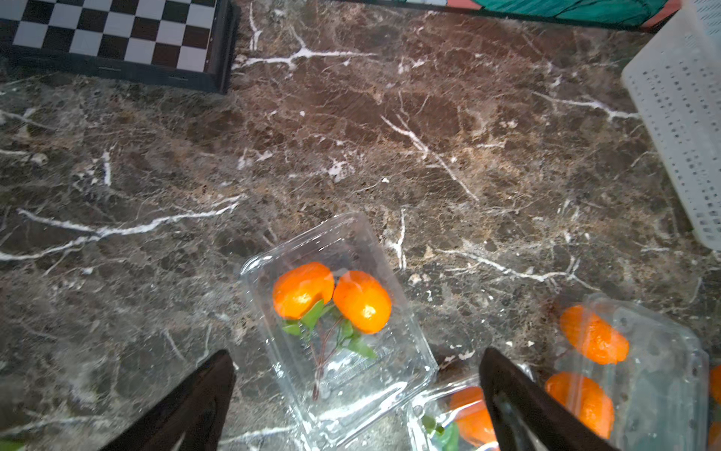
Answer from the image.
For the fingertips to be even with the orange at <361, 299>, the arm must advance 4.7 in.
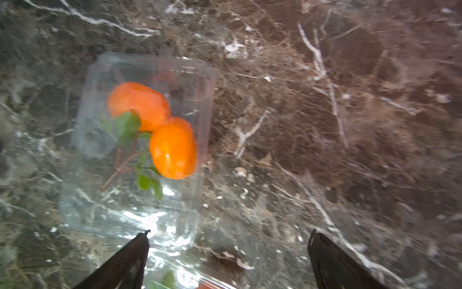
For the fingertips to be even with the container at <122, 211>, the arm must advance 3.7 in.
